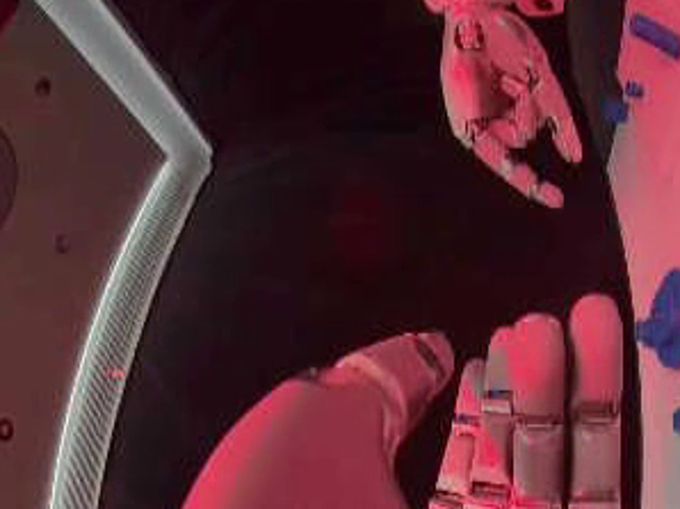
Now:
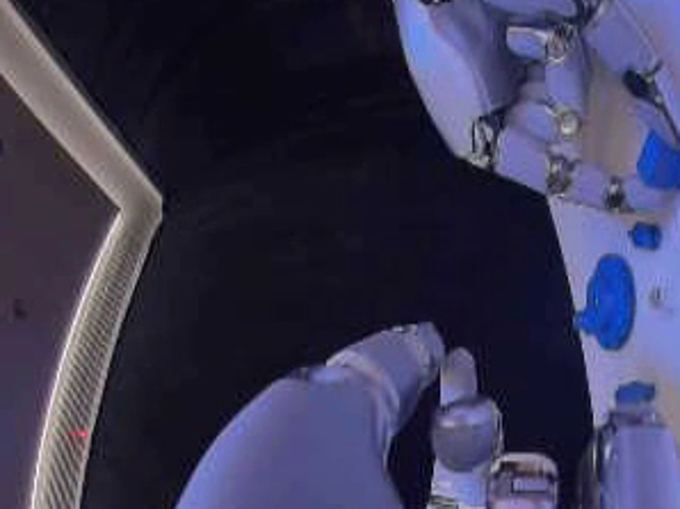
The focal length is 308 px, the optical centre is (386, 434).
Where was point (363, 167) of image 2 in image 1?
[419, 140]
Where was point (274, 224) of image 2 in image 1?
[324, 188]
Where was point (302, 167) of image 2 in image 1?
[355, 134]
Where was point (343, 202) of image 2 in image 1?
[396, 173]
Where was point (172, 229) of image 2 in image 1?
[219, 181]
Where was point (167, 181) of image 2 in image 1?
[217, 134]
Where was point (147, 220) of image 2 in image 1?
[195, 170]
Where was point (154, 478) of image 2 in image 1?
[185, 426]
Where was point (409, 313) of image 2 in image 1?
[457, 295]
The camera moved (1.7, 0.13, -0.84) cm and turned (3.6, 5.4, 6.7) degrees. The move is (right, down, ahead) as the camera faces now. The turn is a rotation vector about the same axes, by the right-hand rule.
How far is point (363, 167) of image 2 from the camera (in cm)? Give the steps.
Same point in image 1: (419, 140)
Lens distortion: too large to triangulate
Estimated depth: about 96.9 cm
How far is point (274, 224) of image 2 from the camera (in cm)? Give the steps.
Same point in image 1: (324, 188)
Lens distortion: too large to triangulate
Estimated depth: about 101.7 cm
